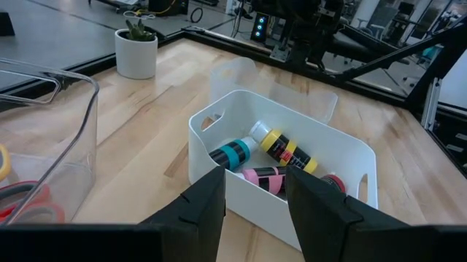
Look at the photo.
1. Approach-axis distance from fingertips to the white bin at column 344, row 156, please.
Approx. 0.176 m.
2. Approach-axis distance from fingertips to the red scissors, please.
Approx. 0.070 m.
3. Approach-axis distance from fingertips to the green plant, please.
Approx. 0.370 m.
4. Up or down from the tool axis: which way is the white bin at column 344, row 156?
Down.
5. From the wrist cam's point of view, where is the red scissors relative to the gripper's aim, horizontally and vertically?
Left by 0.180 m and down by 0.076 m.
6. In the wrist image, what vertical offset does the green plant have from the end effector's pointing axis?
Up by 0.077 m.
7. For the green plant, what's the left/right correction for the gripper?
Left by 0.187 m.
